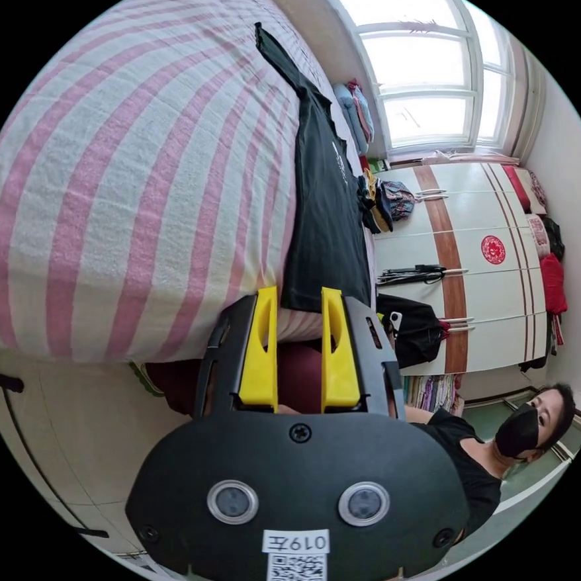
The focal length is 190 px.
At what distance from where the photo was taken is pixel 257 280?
16.0cm

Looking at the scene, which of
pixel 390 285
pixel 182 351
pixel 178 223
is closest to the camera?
pixel 178 223

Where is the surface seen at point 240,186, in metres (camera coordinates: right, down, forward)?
(-0.041, -0.085, 0.135)

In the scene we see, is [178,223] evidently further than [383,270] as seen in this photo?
No

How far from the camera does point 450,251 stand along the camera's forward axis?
4.722ft

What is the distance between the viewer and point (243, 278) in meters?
0.14

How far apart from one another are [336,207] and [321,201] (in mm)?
98

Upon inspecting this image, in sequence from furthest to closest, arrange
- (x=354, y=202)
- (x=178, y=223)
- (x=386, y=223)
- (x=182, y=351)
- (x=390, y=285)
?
1. (x=390, y=285)
2. (x=386, y=223)
3. (x=354, y=202)
4. (x=182, y=351)
5. (x=178, y=223)

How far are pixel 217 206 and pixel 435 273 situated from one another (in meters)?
1.99

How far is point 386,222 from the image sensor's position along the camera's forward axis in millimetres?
1020

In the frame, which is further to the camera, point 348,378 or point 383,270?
point 383,270

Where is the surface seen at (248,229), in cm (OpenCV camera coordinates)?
(-3.5, -5.0, 14.6)

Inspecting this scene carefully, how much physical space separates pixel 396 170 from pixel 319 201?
7.999ft

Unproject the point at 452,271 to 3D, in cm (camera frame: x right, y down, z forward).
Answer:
(158.2, -18.2, 140.1)

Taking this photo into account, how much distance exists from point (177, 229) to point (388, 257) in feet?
6.62

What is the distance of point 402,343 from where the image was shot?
57.31 inches

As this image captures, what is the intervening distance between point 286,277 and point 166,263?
0.412 ft

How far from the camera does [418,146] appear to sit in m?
1.71

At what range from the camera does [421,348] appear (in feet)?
4.51

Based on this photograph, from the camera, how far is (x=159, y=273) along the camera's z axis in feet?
0.27

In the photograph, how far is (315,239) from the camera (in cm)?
25.4

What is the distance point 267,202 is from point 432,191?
2.42 m

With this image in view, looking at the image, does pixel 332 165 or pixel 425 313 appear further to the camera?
pixel 425 313
